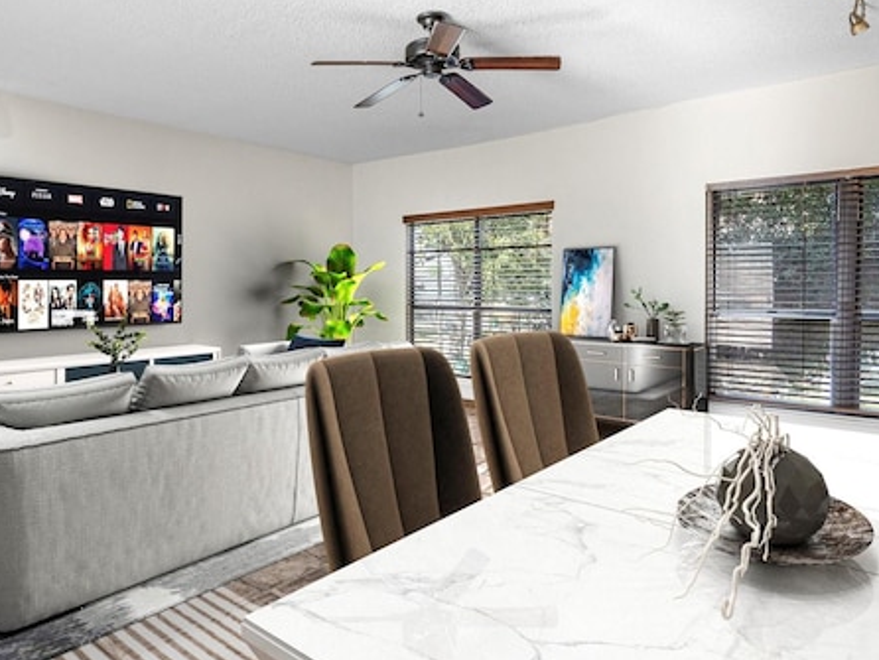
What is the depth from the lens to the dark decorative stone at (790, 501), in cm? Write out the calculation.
Opposite edges: (716, 498), (830, 498)
Real size parallel to the image plane ≈ 17.0 cm
Size in the image = 830 - 716 = 114 px
Focal length ≈ 650 px
Distance = focal length · real size / size in the image = 650 · 17.0 / 114 = 96.9 cm
